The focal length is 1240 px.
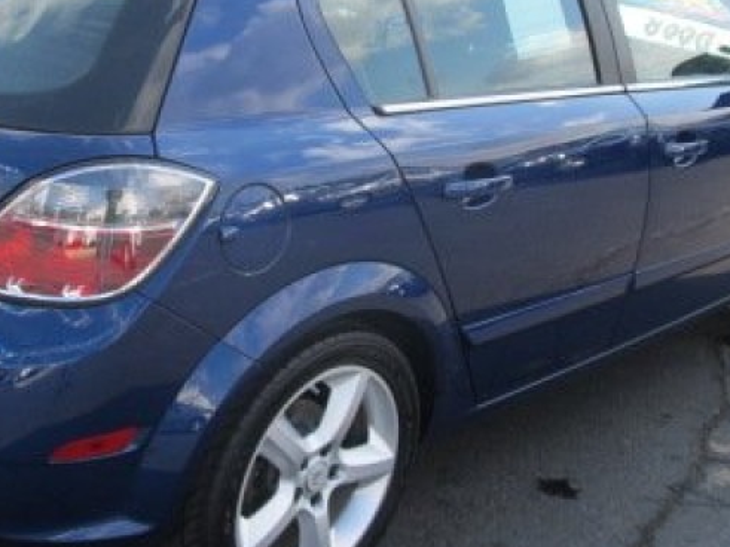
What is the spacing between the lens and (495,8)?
10.9 ft

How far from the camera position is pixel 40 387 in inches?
93.7

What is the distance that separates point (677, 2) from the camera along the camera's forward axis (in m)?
4.15

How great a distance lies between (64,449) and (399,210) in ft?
3.12

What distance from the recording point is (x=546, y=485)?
3752mm

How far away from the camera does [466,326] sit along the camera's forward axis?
3.20 m

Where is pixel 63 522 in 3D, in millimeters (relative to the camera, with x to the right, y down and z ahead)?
(-617, 509, 2522)

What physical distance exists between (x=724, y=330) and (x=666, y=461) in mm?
1217

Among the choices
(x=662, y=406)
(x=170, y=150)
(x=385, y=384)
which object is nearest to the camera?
(x=170, y=150)

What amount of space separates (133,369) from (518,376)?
136 cm

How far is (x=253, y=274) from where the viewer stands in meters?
2.59

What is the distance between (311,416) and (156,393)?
1.77 feet

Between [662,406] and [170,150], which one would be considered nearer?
[170,150]

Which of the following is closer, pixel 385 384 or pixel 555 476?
pixel 385 384

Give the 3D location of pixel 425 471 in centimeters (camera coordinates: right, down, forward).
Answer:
(18, 58, 375)

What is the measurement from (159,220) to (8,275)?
32cm

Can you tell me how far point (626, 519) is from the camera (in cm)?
363

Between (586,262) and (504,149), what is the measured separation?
0.53 metres

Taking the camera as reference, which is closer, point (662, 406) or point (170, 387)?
point (170, 387)

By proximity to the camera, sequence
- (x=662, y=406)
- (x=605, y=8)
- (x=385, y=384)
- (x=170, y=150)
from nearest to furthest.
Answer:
(x=170, y=150) < (x=385, y=384) < (x=605, y=8) < (x=662, y=406)

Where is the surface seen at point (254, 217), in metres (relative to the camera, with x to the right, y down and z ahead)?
(-0.23, -0.12, 2.58)

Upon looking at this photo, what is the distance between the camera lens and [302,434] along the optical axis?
115 inches

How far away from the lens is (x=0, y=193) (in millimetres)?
2407
